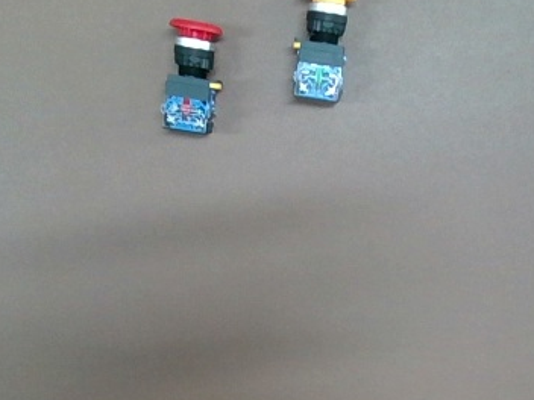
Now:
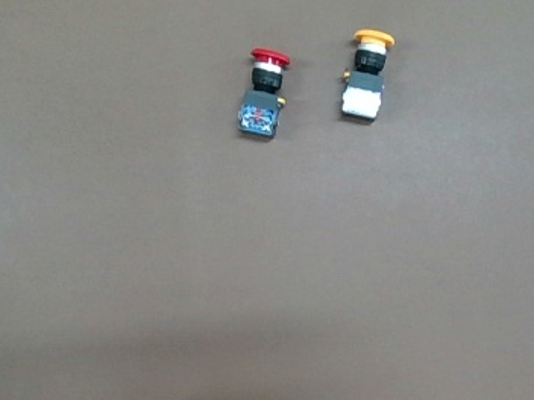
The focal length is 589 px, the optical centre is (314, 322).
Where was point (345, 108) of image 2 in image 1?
[298, 90]
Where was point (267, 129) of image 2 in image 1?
[200, 125]
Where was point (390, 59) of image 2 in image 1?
[353, 19]
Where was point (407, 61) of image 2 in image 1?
[375, 18]
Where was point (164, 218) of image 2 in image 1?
[88, 240]
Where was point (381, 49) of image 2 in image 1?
[339, 8]
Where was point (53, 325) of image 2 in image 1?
out of view
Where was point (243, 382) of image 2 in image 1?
out of view
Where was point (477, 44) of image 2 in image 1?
out of view
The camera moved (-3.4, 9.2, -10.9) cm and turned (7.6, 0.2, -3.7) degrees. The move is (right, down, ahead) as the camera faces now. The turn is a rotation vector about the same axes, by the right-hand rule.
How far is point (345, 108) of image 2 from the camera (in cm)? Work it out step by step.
Same point in image 1: (298, 90)
Lens distortion: small
Corrected for the turn = (298, 90) rotated by (-7.6, -0.2, 3.7) degrees = (309, 176)
Shift in y = 176 - 108 = 68 px
Pixels from centre = 176 - 322 = -146 px
Depth = (focal length · move down - pixels from centre · move ahead) / shift = (589 · 9.2 - (-146) · (-10.9)) / 68 = (5418.8 - 1591.4) / 68 = 3827.4 / 68 = 56.3 cm
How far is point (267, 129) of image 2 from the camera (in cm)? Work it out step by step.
Same point in image 1: (200, 125)
Lens distortion: small
Corrected for the turn = (200, 125) rotated by (-7.6, -0.2, 3.7) degrees = (212, 202)
Shift in y = 202 - 129 = 73 px
Pixels from centre = 202 - 322 = -120 px
Depth = (focal length · move down - pixels from centre · move ahead) / shift = (589 · 9.2 - (-120) · (-10.9)) / 73 = (5418.8 - 1308) / 73 = 4110.8 / 73 = 56.3 cm
